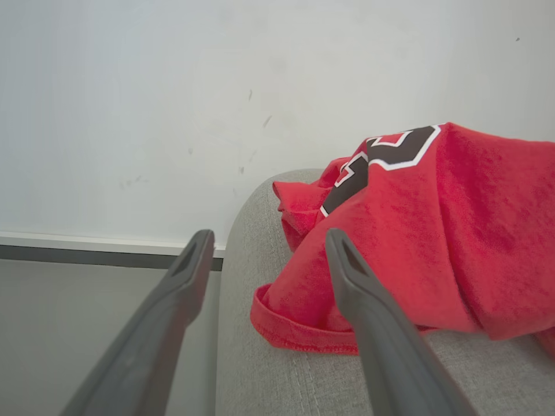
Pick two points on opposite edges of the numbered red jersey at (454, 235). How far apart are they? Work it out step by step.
Real size ~ 10.1 cm
Opposite edges: (448, 328), (462, 127)
Size in pixels = sqrt((462 - 448)**2 + (328 - 127)**2) = 201 px
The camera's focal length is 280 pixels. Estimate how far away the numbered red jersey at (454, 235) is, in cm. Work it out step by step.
Distance = focal length * real size / size in pixels = 280 * 10.1 / 201 = 14.1 cm
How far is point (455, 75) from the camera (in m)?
0.44
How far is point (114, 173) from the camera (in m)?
0.46
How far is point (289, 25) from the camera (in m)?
0.38
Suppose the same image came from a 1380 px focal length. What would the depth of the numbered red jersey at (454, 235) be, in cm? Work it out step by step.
Distance = focal length * real size / size in pixels = 1380 * 10.1 / 201 = 69.3 cm
